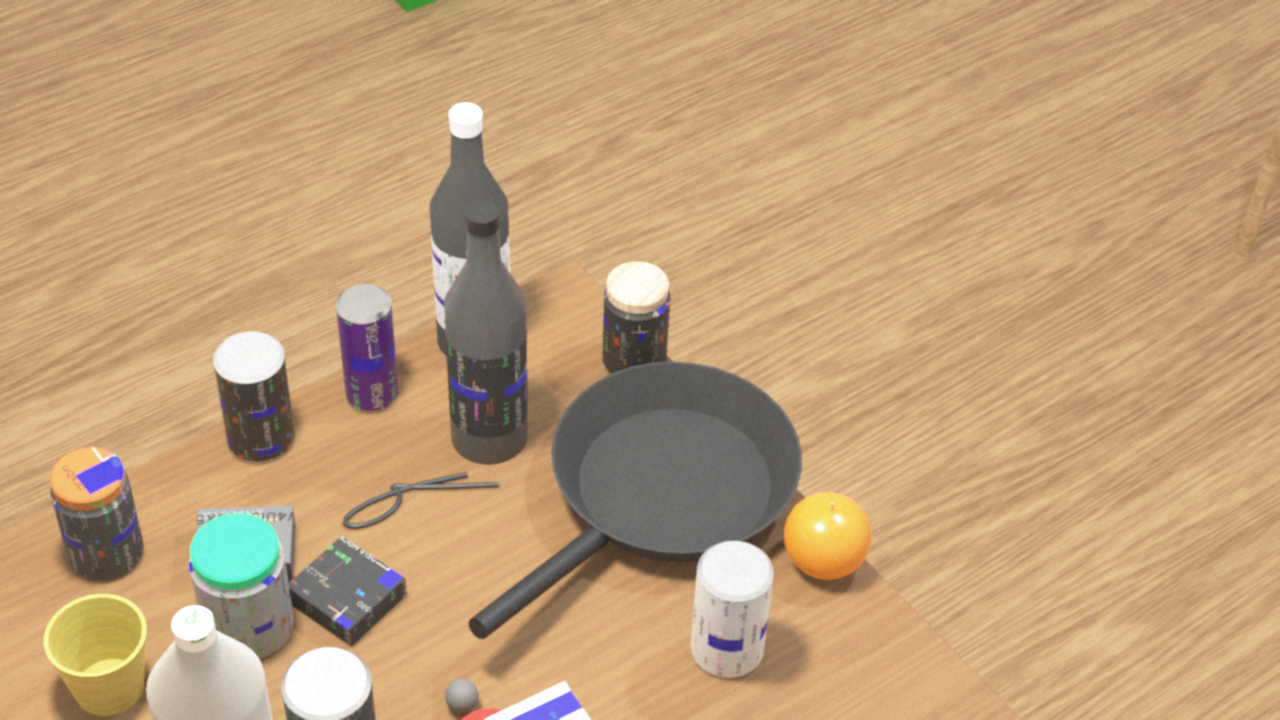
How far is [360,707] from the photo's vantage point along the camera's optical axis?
172.5 centimetres

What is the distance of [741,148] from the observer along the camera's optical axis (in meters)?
3.781

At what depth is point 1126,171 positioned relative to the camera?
12.373 feet

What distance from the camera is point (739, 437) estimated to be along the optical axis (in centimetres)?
207.2

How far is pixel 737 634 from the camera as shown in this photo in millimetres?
1829

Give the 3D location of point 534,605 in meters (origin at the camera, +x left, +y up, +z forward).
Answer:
(0.097, -0.226, 1.930)

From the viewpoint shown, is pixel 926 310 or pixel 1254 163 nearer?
pixel 926 310

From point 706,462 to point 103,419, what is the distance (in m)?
1.541

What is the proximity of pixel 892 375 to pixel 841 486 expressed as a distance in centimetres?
25.6

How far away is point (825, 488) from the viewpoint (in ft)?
10.643

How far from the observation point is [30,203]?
142.71 inches

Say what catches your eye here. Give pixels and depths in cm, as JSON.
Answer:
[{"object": "pan", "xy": [663, 470], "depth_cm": 204.0}, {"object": "box", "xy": [346, 590], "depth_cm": 190.2}]

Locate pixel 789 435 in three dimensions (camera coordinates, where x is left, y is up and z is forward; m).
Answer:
(-0.145, -0.073, 2.028)

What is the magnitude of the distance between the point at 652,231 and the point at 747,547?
6.033 ft

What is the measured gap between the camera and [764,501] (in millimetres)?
2017

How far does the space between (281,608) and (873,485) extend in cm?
155.5

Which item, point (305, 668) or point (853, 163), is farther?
point (853, 163)

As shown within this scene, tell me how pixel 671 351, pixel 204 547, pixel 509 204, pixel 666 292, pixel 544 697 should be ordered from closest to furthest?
pixel 544 697 → pixel 204 547 → pixel 666 292 → pixel 671 351 → pixel 509 204
